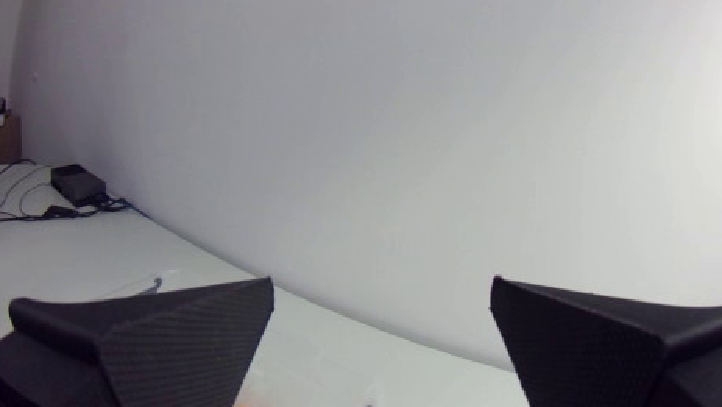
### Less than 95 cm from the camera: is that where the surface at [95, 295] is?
Yes

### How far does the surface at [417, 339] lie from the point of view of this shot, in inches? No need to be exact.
Around 25 in

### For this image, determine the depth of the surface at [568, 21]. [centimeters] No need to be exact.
Around 42 cm

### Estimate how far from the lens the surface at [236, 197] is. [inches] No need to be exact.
Around 28 in

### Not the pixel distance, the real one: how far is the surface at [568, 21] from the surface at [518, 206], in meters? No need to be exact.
Around 0.31 m

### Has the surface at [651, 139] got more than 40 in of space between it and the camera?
No

